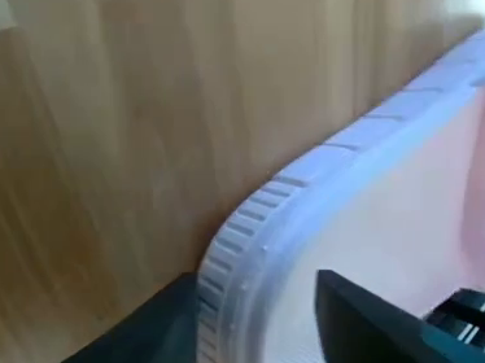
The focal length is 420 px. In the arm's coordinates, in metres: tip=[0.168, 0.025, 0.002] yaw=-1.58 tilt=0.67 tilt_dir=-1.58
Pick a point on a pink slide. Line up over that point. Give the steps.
Pink slide: at (394, 209)
Going straight down, the gripper lands at: (263, 289)
Offset right in the image ≈ 0.078 m
Offset up in the image ≈ 0.003 m
Image right, in the arm's axes = (cos(yaw), sin(yaw)) = (cos(-1.58), sin(-1.58)) = (-0.009, -1.000)
Image up, in the arm's axes = (-sin(yaw), cos(yaw)) = (1.000, -0.009)
Move = offset right * image right + offset up * image up = 0.078 * (-0.009, -1.000) + 0.003 * (1.000, -0.009) = (0.002, -0.078) m
New position = tip + move = (0.168, 0.025) + (0.002, -0.078) = (0.170, -0.053) m
Distance to move = sqrt(0.002^2 + (-0.078)^2) = 0.078 m
Lined up already (within 0.02 m)? 0.078 >= 0.02, so no
